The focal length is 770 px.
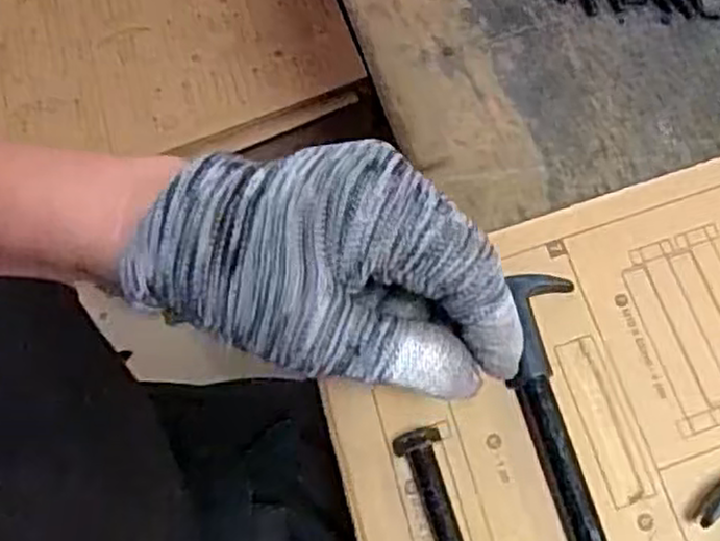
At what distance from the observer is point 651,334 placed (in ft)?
1.033

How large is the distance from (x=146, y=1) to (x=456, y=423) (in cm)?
75.4

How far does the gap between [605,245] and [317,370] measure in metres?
0.146

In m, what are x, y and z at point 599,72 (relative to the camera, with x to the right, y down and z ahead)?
(0.128, -0.105, 0.388)

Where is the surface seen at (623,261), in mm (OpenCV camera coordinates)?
(115, -4, 325)

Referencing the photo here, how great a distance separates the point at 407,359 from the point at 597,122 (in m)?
0.191

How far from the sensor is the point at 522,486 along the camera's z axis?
0.308 meters

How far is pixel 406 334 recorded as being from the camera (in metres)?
0.253

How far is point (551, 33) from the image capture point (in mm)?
404

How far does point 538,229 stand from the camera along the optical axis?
1.103 ft

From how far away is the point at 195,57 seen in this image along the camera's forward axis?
856 millimetres

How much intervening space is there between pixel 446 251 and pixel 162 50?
71.2 centimetres

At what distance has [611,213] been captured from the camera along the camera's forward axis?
0.332 metres

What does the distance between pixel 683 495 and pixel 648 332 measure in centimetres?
6.3

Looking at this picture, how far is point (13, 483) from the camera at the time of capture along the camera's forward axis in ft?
0.678

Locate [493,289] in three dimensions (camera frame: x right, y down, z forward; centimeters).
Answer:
(4.3, 0.5, 24.1)

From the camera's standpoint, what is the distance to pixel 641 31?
1.288 ft
